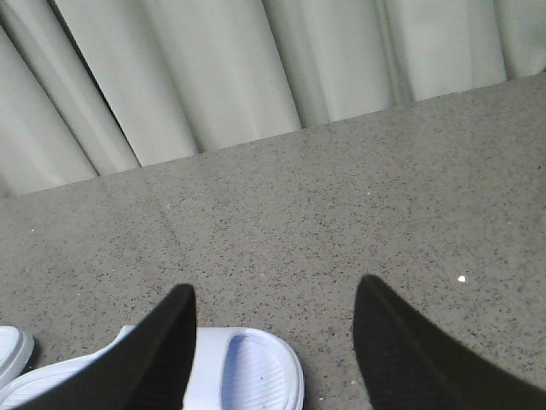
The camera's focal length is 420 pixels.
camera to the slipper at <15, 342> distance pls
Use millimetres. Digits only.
364
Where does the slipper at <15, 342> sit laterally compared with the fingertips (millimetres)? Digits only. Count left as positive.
+223
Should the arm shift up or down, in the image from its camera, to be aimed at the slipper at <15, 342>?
down
